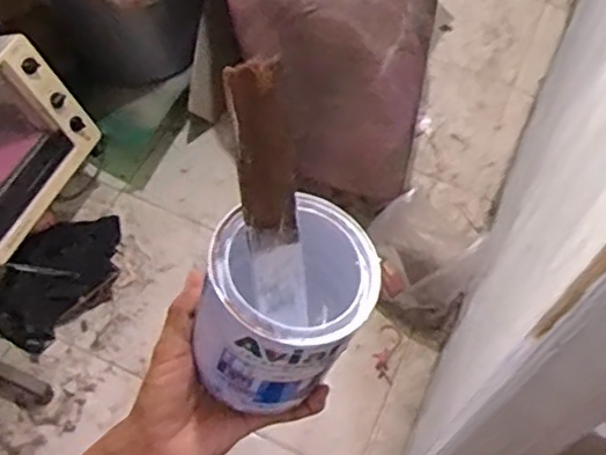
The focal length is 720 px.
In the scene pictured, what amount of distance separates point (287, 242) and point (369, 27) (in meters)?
1.311

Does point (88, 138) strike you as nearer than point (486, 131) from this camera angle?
Yes

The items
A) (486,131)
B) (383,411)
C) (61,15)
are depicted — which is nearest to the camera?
(383,411)

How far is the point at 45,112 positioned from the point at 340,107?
2.254ft

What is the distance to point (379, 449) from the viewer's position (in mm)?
1597

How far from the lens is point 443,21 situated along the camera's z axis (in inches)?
91.31

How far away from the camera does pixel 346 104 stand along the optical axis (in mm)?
1671

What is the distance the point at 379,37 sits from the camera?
5.499 feet

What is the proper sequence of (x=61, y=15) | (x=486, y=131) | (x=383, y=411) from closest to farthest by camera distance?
(x=383, y=411)
(x=61, y=15)
(x=486, y=131)

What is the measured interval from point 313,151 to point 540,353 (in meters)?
0.991

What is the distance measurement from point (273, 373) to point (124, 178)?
1.583m

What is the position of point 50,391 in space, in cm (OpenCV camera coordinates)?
(-56.3, 36.6, 161.5)

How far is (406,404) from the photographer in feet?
5.445

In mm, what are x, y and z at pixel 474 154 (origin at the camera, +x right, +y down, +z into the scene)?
(486, -206, 2047)

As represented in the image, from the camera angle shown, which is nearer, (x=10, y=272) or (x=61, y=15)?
(x=10, y=272)

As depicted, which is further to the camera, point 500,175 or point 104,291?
point 500,175

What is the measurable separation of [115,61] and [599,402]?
5.112 ft

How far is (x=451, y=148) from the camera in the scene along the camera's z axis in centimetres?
206.1

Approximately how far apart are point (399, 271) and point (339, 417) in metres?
0.363

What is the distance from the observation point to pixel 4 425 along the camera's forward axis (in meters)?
1.588

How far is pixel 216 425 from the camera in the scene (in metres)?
0.510

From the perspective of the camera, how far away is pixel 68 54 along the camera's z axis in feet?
6.288

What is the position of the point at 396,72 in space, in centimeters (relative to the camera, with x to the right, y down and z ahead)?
(21.9, -36.4, 169.8)
